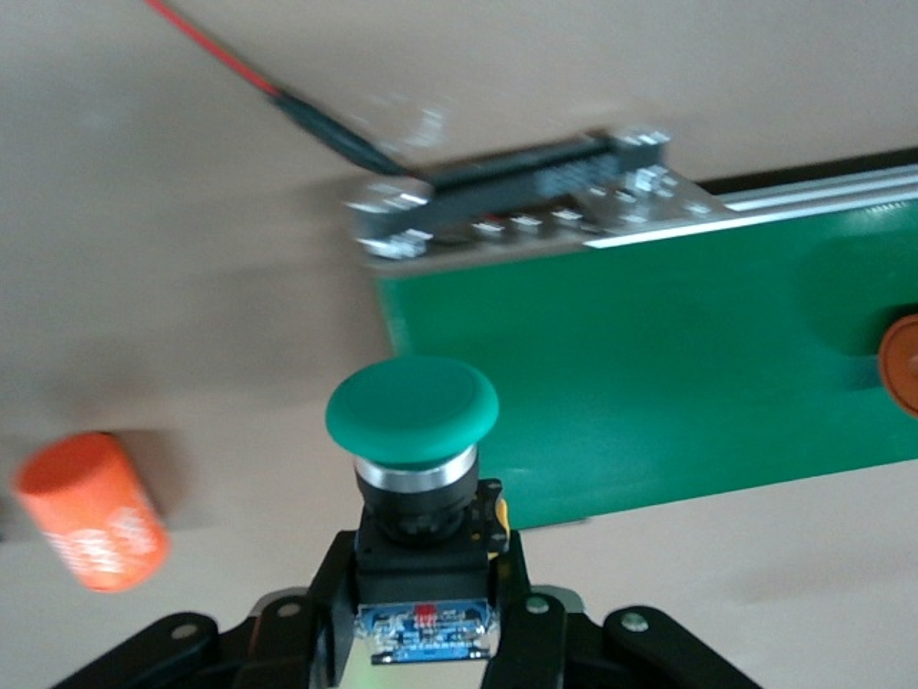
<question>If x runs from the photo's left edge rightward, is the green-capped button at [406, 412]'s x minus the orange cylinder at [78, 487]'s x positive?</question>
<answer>yes</answer>
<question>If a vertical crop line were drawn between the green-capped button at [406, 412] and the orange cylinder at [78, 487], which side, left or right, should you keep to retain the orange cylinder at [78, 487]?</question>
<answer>left</answer>
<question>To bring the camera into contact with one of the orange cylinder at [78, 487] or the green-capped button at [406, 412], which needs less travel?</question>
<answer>the green-capped button</answer>
